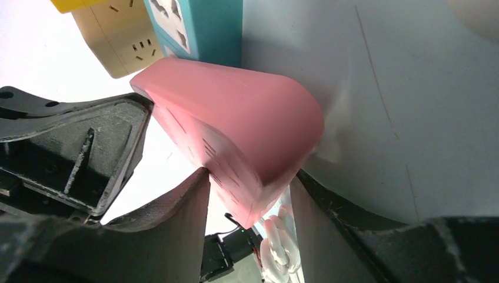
Can you confirm the plug near (113, 23) lies to the right of the end effector? (yes/no) no
